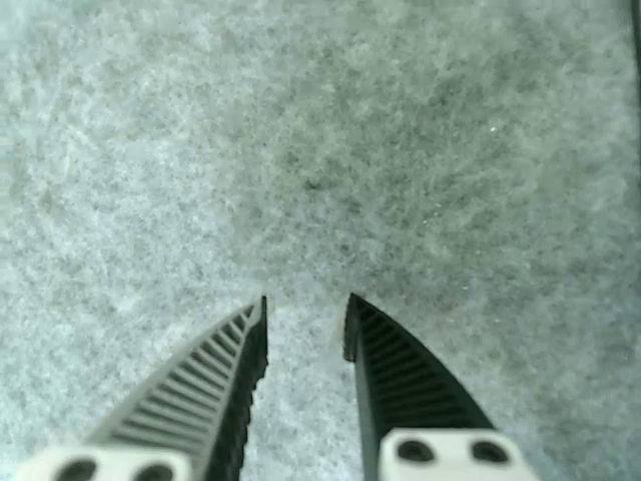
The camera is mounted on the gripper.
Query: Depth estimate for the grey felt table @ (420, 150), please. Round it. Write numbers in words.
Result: Twelve centimetres.
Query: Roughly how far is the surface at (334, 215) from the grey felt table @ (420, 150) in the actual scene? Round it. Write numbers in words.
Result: Three centimetres.
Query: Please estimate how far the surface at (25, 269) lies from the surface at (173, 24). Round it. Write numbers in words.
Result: Nine centimetres.
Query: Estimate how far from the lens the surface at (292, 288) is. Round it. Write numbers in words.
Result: Fourteen centimetres.
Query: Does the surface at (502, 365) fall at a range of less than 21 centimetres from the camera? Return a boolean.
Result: True
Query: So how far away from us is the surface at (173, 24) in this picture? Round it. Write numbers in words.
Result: Thirteen centimetres.
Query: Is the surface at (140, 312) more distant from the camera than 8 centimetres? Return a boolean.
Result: True
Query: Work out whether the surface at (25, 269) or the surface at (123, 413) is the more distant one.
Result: The surface at (25, 269).
